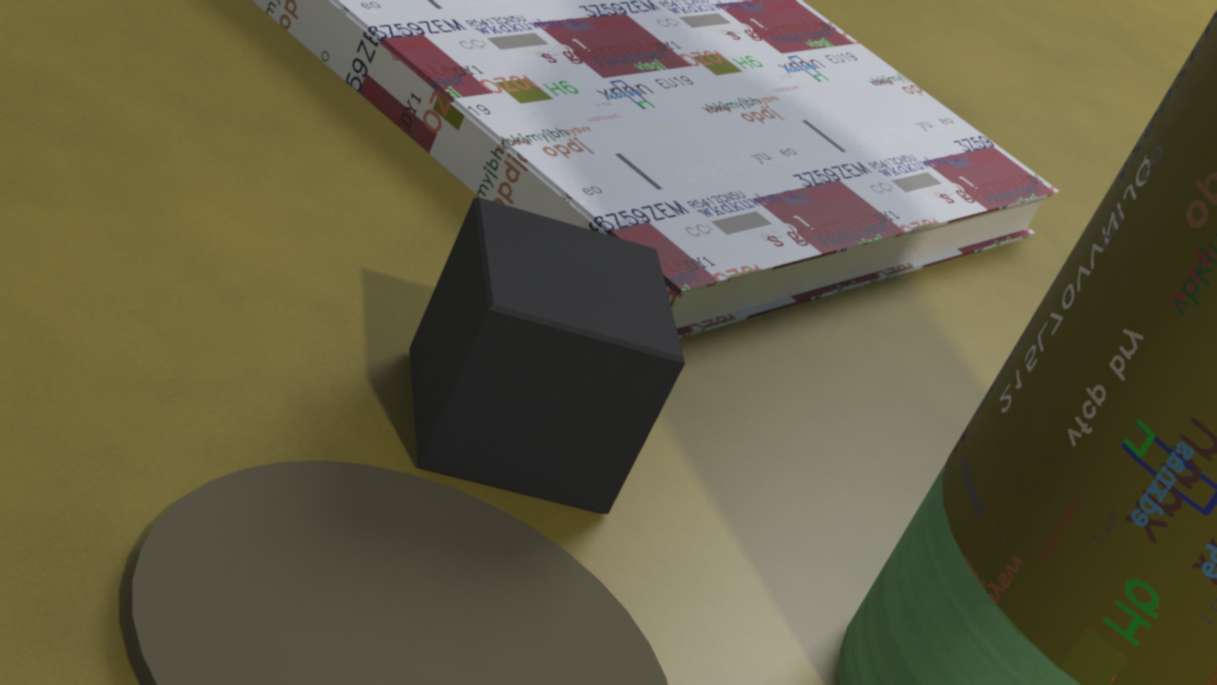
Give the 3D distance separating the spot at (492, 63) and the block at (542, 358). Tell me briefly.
~13.9 cm
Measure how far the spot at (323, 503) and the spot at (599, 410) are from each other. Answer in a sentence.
It comes to 5.2 cm.
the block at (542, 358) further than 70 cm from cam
no
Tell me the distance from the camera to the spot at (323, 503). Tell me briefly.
Roughly 36.3 cm from the viewpoint.
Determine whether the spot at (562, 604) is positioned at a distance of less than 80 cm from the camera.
yes
